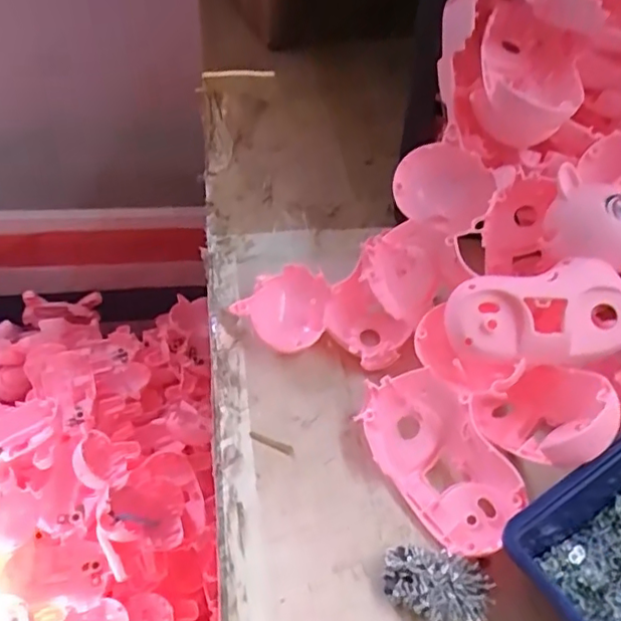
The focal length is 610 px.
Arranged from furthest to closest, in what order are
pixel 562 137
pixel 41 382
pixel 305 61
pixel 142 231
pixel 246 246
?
pixel 142 231 > pixel 41 382 > pixel 305 61 > pixel 246 246 > pixel 562 137

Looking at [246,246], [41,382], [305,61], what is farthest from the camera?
[41,382]

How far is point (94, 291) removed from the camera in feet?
3.691

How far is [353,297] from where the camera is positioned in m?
0.481

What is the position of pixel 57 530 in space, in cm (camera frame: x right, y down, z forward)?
(-27.1, 23.6, 65.6)

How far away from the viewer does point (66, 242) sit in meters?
1.053

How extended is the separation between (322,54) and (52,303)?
0.670m

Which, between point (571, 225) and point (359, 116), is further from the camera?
point (359, 116)

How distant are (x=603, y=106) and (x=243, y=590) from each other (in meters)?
0.398

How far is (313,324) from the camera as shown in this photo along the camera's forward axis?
18.57 inches

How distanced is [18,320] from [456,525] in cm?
95.5

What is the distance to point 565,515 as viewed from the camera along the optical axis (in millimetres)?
356

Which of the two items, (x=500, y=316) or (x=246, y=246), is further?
(x=246, y=246)

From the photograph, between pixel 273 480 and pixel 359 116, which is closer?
pixel 273 480

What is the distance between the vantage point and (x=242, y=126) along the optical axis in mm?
673

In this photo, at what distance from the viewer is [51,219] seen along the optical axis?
1036mm

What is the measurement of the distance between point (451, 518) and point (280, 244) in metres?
0.282

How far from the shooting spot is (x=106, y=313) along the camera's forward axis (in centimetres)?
118.6

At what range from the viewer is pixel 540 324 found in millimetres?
371

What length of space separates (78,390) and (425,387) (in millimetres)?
586

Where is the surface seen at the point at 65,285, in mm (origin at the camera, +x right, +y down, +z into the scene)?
(-449, -45, 1121)

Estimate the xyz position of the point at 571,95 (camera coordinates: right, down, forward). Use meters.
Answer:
(0.163, -0.134, 0.381)

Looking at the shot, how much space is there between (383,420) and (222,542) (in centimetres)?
12.6
